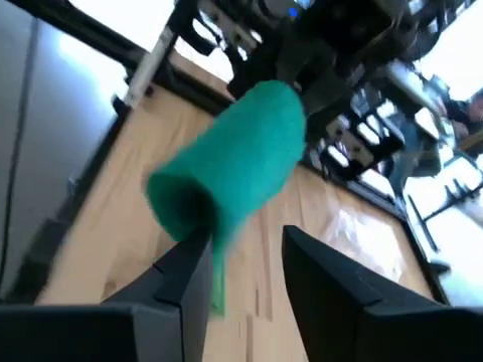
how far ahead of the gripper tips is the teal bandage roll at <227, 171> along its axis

0.009 m

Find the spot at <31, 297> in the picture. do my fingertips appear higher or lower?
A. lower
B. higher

B

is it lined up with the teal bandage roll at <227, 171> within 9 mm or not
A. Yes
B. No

B

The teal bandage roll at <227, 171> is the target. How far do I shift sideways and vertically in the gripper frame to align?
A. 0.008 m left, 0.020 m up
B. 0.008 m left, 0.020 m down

A

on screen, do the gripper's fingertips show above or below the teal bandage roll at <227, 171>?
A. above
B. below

B

